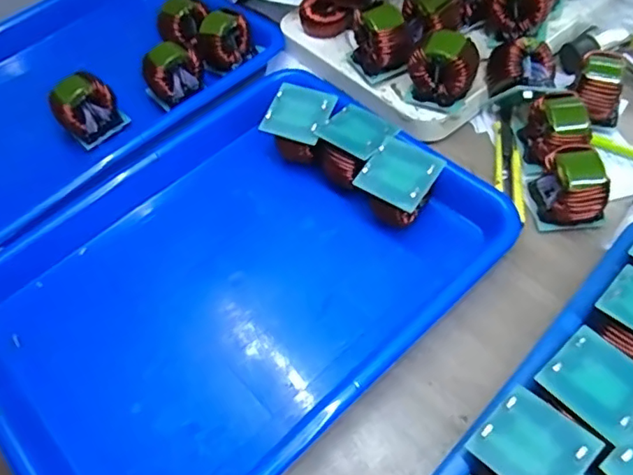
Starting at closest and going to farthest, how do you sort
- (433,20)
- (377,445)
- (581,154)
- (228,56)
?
(377,445), (581,154), (433,20), (228,56)

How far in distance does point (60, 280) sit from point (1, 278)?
3.9 cm

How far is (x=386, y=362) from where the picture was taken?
319 millimetres

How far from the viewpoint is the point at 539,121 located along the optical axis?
0.408 m

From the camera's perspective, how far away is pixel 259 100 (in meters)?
0.473

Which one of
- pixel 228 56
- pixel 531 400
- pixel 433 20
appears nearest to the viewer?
pixel 531 400

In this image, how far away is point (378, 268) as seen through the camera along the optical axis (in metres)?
0.385

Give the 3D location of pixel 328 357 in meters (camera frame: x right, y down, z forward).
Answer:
(0.008, 0.076, 0.353)

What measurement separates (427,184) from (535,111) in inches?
4.47

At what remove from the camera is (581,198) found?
0.362 m

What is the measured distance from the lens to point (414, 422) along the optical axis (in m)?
0.326

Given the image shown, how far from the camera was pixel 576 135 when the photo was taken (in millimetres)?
387

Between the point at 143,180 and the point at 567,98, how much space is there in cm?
32.2

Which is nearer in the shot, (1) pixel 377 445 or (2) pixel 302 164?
(1) pixel 377 445

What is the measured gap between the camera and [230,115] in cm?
46.1

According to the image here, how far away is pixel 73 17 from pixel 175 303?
14.94 inches

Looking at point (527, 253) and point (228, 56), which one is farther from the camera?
point (228, 56)

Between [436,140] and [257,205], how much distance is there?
0.153 meters

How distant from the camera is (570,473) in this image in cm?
25.6

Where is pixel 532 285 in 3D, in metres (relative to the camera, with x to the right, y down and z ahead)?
(0.145, 0.032, 0.374)

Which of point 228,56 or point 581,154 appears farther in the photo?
point 228,56

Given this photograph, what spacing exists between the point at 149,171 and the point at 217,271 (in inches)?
4.04

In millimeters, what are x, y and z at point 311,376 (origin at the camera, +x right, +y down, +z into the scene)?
(-3, 87, 347)
